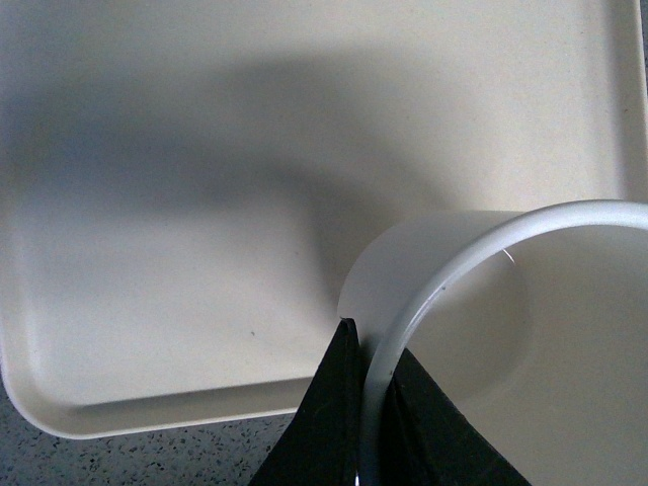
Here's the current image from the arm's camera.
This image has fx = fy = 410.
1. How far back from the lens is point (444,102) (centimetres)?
17.9
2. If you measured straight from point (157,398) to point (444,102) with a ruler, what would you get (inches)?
7.0
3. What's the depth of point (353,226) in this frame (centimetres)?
17.6
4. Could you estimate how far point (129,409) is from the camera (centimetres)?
16.7
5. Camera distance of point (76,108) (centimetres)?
16.8
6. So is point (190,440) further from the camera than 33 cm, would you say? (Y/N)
N
